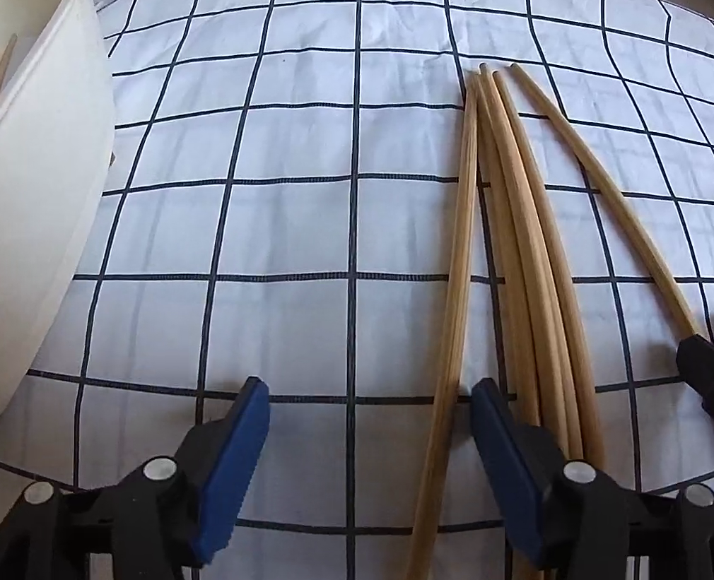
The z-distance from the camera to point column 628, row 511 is 6.1 centimeters.
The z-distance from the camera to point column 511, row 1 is 18.7 centimeters.
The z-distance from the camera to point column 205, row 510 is 7.0 centimeters.
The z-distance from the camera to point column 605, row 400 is 12.1 centimeters.
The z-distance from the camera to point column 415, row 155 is 15.6 centimeters.
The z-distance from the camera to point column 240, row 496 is 8.6 centimeters.
